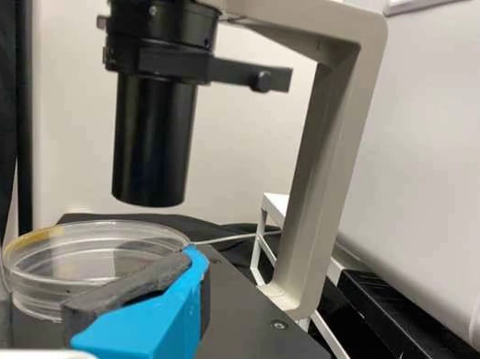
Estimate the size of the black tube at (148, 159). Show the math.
Physical size ≈ 6.9 cm
Edges: (143, 206), (158, 79)
Apparent size = √((158 − 143)² + (206 − 79)²) = 128 px
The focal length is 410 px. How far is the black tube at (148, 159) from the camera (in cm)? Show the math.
Distance from the camera = focal length × physical size / apparent size = 410 × 6.9 / 128 = 22.1 cm
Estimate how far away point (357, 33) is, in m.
0.26
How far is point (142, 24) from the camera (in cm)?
19.8
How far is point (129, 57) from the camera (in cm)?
20.7
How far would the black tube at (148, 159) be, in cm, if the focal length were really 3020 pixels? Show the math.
Distance from the camera = focal length × physical size / apparent size = 3020 × 6.9 / 128 = 162.8 cm
